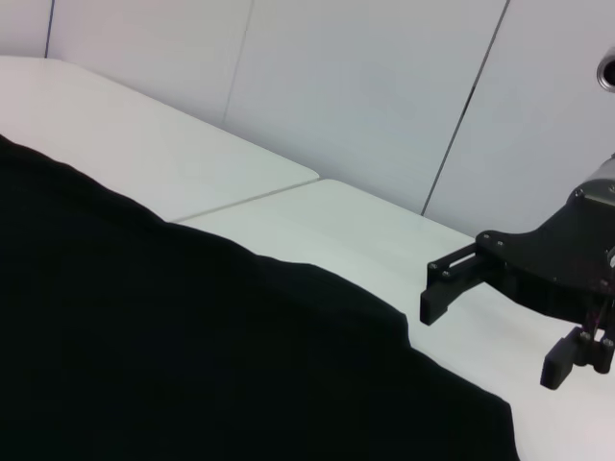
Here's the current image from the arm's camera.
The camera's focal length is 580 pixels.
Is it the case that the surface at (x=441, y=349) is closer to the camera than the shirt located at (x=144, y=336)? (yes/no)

No

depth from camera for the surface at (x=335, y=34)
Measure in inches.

Roughly 36.3 inches.

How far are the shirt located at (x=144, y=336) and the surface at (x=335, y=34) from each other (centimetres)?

It's about 66.5 centimetres.

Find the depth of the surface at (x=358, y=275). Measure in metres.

0.623 metres or so.

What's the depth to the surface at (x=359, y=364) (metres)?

Depth: 0.446 metres.

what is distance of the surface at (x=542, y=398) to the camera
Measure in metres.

The depth is 0.500 metres.

